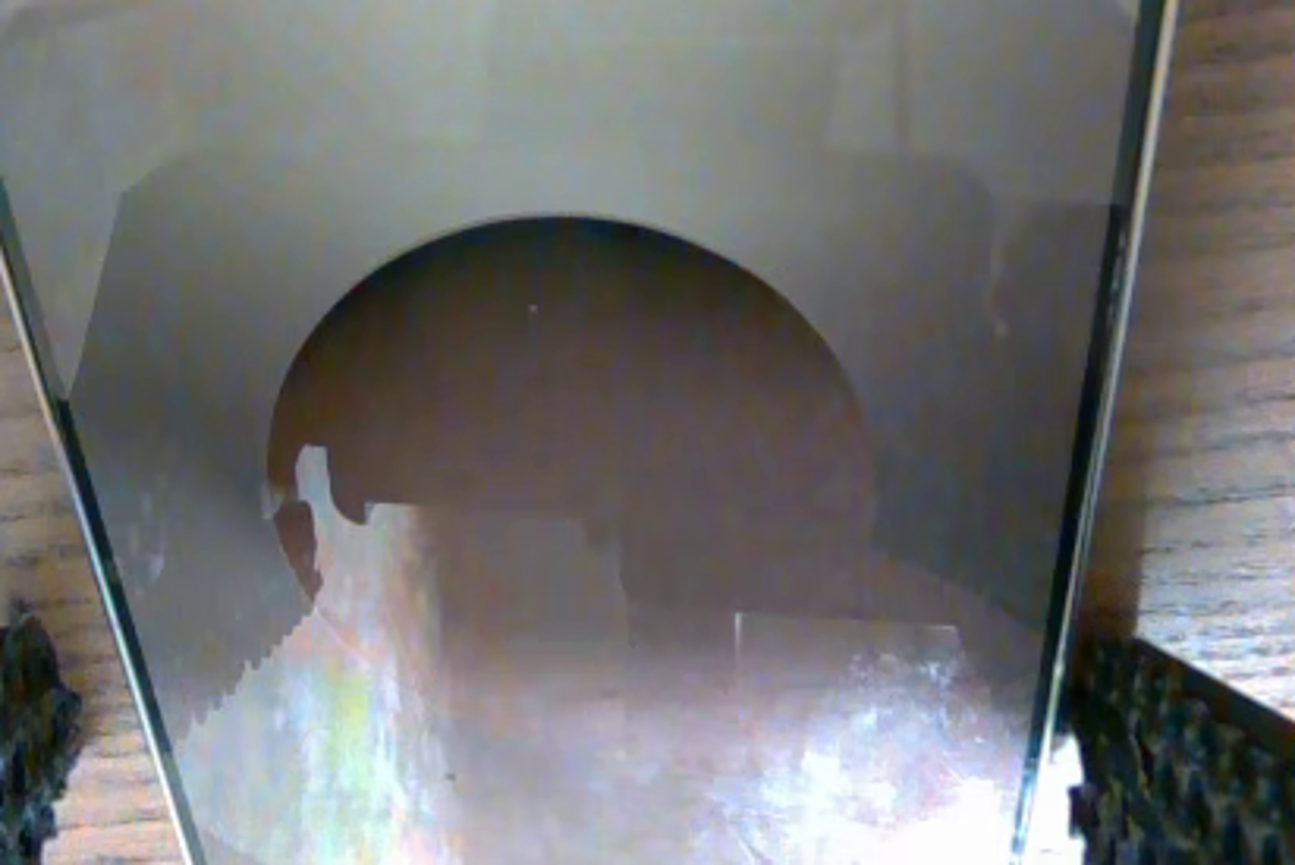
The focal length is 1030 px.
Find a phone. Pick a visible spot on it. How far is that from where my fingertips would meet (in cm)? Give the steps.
Where the fingertips would meet: at (586, 693), depth ≈ 9.5 cm
Phone: at (557, 105), depth ≈ 7.0 cm
Ahead = object depth - fingertip depth = 7.0 - 9.5 = -2.5 cm
Right of the fingertips ≈ -0.2 cm
Down from the fingertips ≈ -4.9 cm
Straight-line distance = √(ahead² + right² + down²) = √((-2.5)² + (-0.2)² + (-4.9)²) = 5.5 cm
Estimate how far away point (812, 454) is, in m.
0.082
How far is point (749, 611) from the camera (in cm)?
8.8
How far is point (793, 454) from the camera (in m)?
0.082
